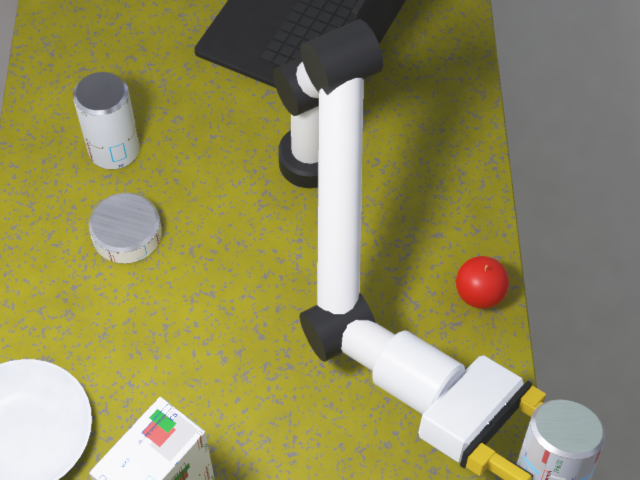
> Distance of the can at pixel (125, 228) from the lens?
1.42 m
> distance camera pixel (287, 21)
1.62 m
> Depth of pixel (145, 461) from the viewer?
1.14 m
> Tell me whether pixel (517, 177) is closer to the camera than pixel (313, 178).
No
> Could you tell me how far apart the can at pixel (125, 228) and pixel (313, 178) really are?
0.24 m
